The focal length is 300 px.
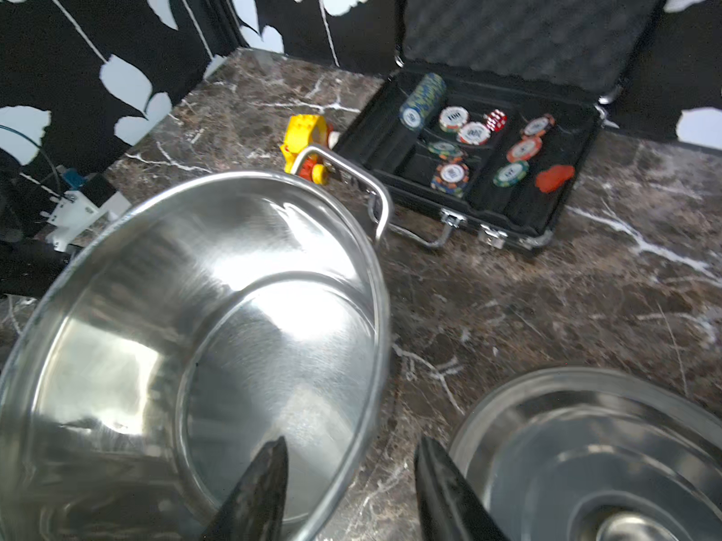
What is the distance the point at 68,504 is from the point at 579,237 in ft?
1.643

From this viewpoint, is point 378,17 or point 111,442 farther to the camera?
point 378,17

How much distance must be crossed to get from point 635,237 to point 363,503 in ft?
1.242

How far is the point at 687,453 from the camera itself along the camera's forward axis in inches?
9.91

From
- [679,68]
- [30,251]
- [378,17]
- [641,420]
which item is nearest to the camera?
[641,420]

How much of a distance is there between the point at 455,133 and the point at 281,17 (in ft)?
1.510

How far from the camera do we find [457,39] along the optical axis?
16.99 inches

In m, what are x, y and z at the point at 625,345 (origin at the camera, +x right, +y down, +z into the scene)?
(0.248, 0.066, 0.295)

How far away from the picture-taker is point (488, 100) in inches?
17.29

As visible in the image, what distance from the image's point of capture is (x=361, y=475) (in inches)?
10.95

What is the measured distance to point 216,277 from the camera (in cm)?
33.0

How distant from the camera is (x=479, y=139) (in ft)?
1.394

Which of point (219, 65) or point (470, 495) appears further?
point (219, 65)

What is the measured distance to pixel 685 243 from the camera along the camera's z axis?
329 millimetres

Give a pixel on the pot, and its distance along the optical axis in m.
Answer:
(142, 327), 0.289 m

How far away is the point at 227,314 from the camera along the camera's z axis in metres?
0.384

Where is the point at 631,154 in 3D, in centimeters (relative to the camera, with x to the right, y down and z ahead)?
(32.8, -13.1, 38.7)

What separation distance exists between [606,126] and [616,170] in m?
0.078
